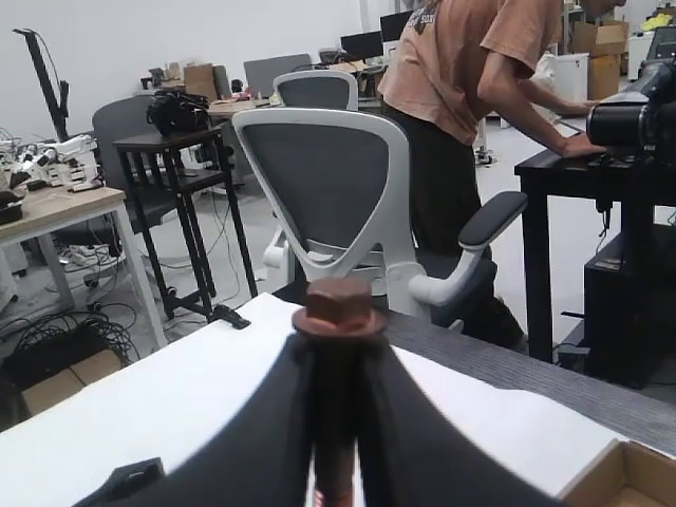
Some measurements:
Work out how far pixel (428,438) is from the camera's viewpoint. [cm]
7.6
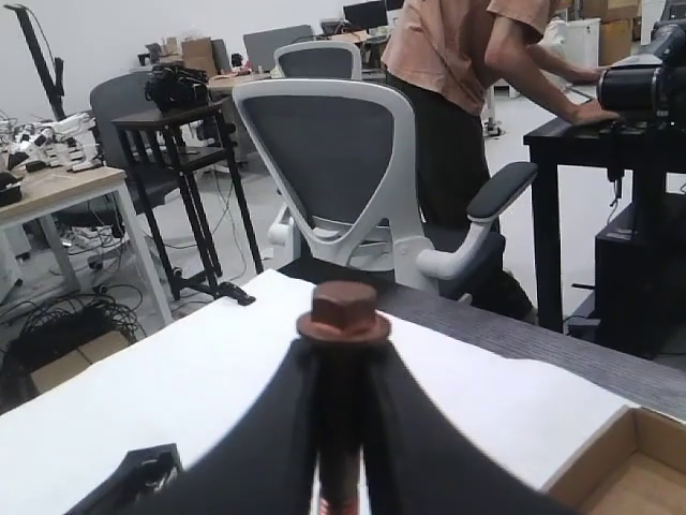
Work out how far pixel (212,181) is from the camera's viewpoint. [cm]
359.6
